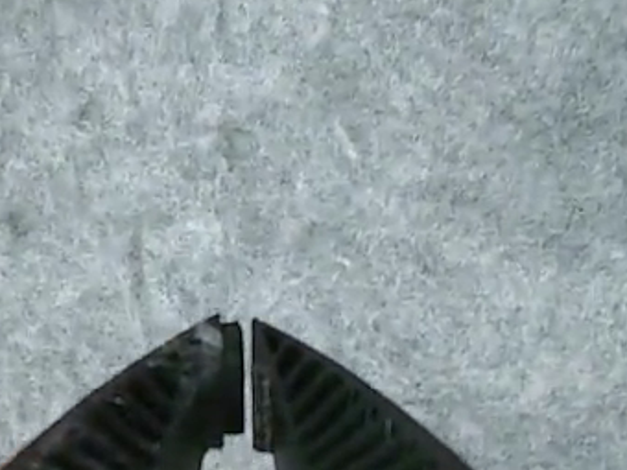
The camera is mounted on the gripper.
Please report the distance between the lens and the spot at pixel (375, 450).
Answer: About 10.6cm
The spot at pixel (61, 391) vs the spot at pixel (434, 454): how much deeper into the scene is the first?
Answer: About 10.2cm
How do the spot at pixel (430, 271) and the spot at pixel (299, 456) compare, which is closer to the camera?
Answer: The spot at pixel (299, 456)
